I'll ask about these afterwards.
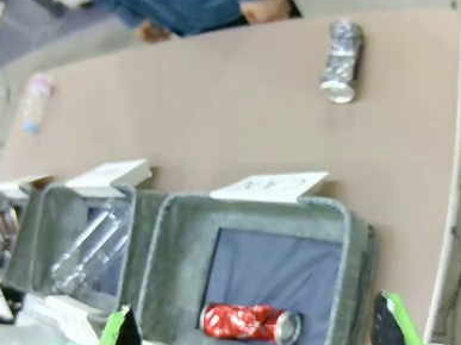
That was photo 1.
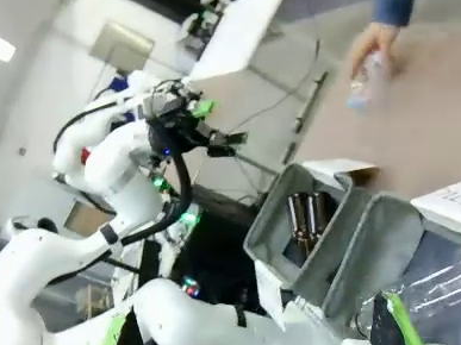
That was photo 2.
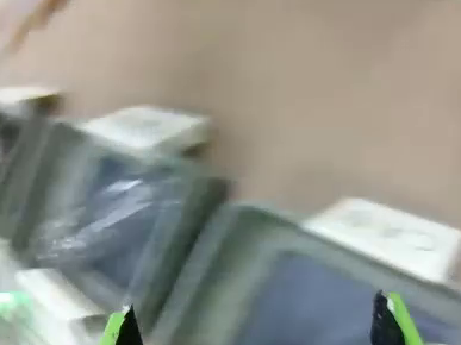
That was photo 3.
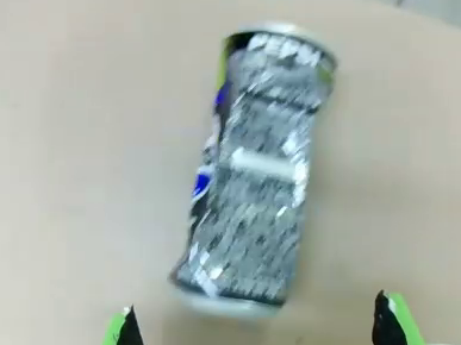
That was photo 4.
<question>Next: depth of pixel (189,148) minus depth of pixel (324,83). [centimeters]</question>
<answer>4.2</answer>
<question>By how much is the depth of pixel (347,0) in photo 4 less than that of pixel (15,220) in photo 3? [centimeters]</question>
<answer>38.1</answer>
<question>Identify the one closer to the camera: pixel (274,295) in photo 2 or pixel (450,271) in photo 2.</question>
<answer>pixel (450,271) in photo 2</answer>
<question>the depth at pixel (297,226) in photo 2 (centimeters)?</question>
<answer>90.8</answer>
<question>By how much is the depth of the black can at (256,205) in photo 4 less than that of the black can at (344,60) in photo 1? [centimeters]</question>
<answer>42.3</answer>
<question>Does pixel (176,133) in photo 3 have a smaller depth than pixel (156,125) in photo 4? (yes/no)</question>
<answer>No.</answer>
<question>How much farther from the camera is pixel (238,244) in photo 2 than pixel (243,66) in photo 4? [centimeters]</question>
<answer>186.6</answer>
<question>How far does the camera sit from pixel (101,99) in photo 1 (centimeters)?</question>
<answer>97.0</answer>
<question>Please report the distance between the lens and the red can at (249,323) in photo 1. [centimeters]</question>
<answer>53.4</answer>
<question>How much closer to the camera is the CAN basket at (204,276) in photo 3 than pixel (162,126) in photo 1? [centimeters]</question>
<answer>38.5</answer>
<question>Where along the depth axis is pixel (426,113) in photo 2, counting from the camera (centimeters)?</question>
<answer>73.6</answer>
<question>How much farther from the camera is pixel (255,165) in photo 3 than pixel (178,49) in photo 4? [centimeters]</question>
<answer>32.4</answer>
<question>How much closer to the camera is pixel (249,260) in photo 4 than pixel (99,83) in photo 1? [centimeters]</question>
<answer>83.4</answer>
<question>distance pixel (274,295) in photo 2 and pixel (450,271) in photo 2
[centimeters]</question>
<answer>33.7</answer>
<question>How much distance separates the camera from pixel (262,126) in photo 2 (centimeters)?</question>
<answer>251.2</answer>
